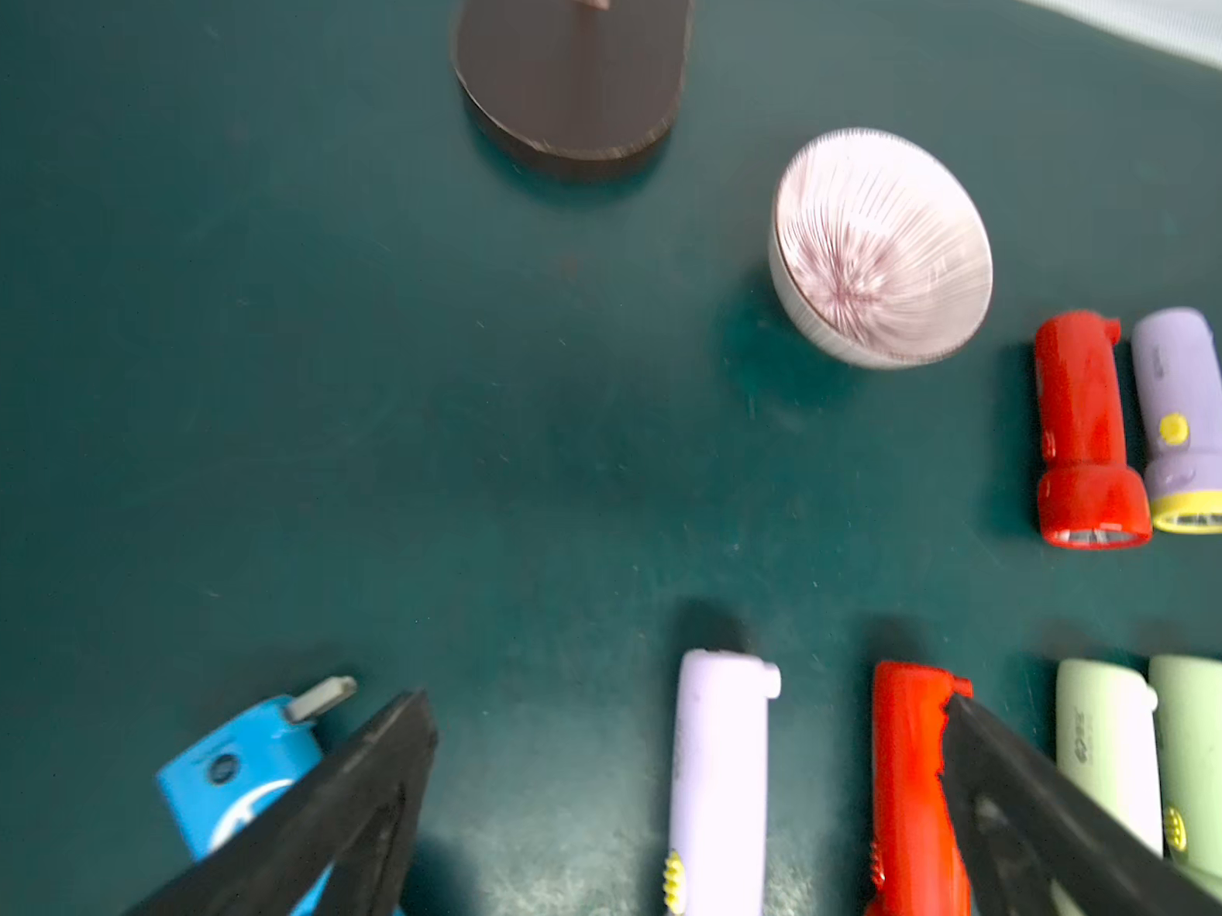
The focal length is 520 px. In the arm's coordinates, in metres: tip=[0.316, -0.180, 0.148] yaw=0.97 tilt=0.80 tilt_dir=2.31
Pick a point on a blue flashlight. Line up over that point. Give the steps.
Blue flashlight: pixel (233, 775)
Going straight down, the gripper lands at: (612, 659)
Gap right in the picture ≈ -0.120 m
Gap up in the picture ≈ -0.028 m
Picture right, in the arm's axes = (cos(yaw), sin(yaw)) = (cos(0.97), sin(0.97)) = (0.565, 0.825)
Picture up, in the arm's axes = (-sin(yaw), cos(yaw)) = (-0.825, 0.565)
Move = gap right * picture right + gap up * picture up = -0.120 * (0.565, 0.825) + (-0.028) * (-0.825, 0.565) = (-0.045, -0.115) m
Goal = tip + move = (0.316, -0.180) + (-0.045, -0.115) = (0.271, -0.295) m
Distance to move = sqrt((-0.045)^2 + (-0.115)^2) = 0.123 m
Lined up to begin with (within 0.02 m)? 0.123 >= 0.02, so no
